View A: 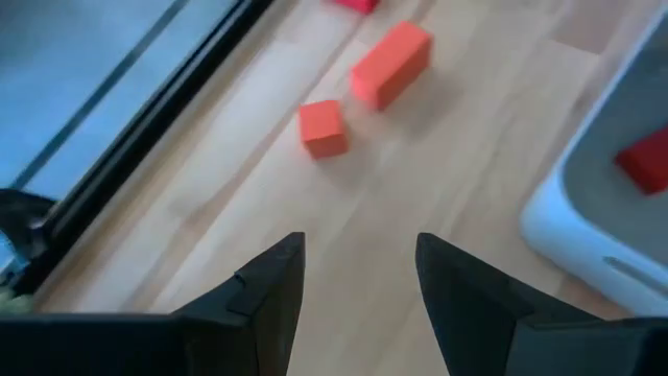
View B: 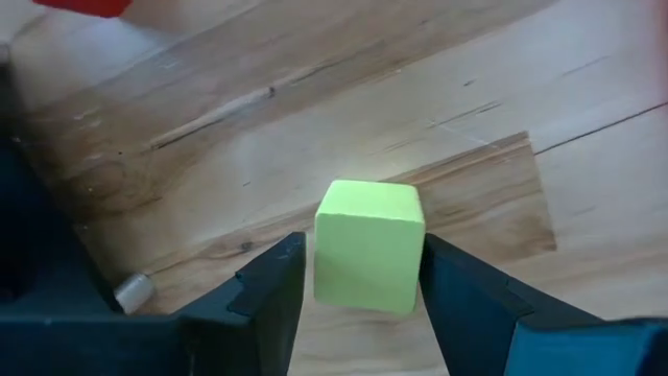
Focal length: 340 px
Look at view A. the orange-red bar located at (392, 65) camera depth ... 247 mm.
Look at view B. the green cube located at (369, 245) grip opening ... 29 mm.
